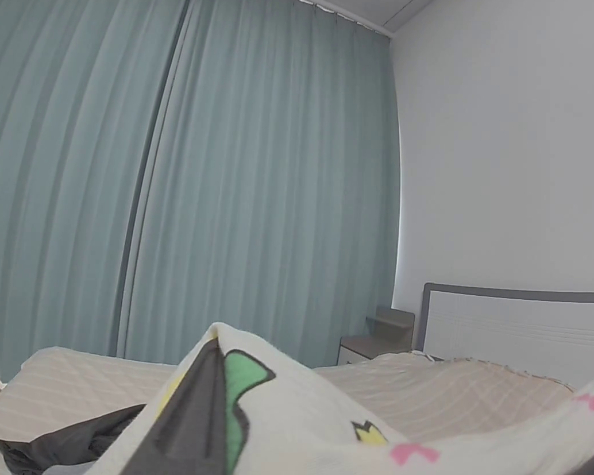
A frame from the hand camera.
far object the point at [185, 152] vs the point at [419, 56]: The point at [419, 56].
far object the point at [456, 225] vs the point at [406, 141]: The point at [406, 141].
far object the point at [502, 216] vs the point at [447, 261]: The point at [447, 261].
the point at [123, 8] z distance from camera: 1.28 metres.
